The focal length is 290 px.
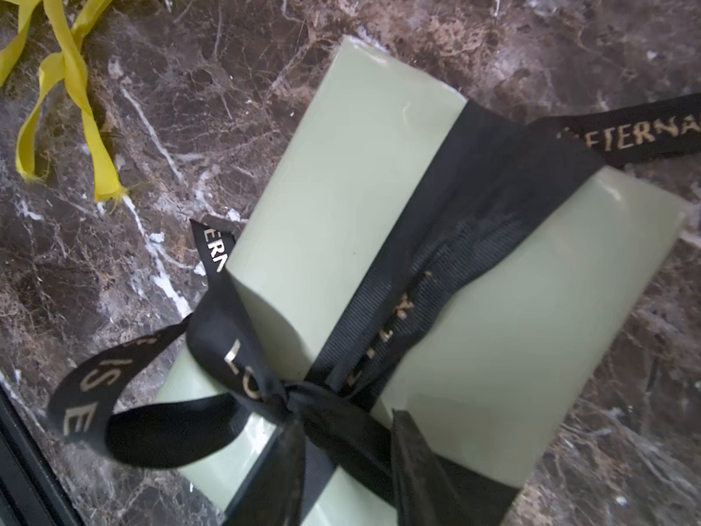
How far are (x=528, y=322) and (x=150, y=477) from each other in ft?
0.820

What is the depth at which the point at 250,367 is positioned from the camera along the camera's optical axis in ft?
0.333

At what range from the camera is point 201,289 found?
192mm

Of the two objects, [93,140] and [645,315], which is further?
[93,140]

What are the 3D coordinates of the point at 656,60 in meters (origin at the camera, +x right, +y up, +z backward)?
(0.147, 0.091, -0.143)

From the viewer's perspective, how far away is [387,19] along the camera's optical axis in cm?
16.8

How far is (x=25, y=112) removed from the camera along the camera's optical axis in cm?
22.4

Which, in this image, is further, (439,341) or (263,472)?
(439,341)

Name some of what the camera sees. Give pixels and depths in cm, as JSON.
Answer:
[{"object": "black ribbon", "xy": [466, 192], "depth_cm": 9.7}]

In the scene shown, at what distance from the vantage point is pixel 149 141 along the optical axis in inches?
7.88

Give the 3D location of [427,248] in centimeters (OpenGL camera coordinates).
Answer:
(2.6, 0.5, -9.9)

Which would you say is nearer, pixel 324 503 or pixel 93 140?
pixel 324 503

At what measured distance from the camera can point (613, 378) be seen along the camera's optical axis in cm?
14.6

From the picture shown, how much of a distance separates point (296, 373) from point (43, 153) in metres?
0.267

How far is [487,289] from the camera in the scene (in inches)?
3.79

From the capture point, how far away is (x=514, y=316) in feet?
0.311

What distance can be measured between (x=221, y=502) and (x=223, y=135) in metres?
0.184

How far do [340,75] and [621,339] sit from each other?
17.2 cm
